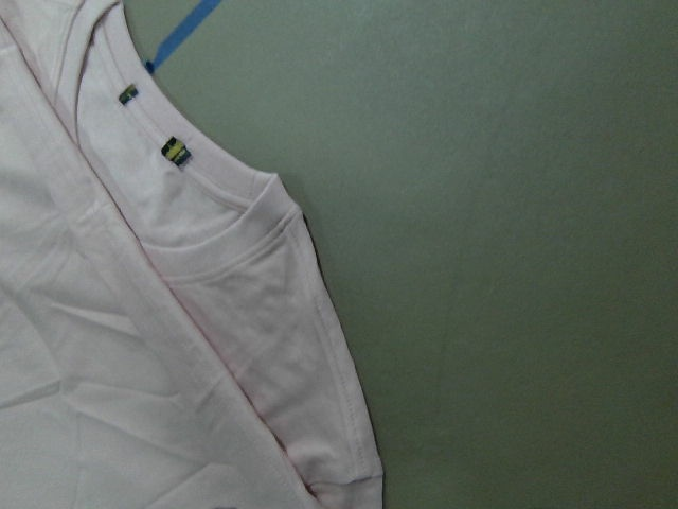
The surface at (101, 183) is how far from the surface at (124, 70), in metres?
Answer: roughly 0.068 m
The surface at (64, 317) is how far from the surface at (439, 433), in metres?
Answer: roughly 0.227 m
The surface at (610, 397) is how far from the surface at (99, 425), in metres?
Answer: roughly 0.266 m
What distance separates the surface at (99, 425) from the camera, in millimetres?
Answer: Looks like 282 mm.
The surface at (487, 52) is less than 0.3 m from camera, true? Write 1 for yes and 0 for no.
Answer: 1
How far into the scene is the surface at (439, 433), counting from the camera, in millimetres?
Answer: It's roughly 223 mm from the lens.
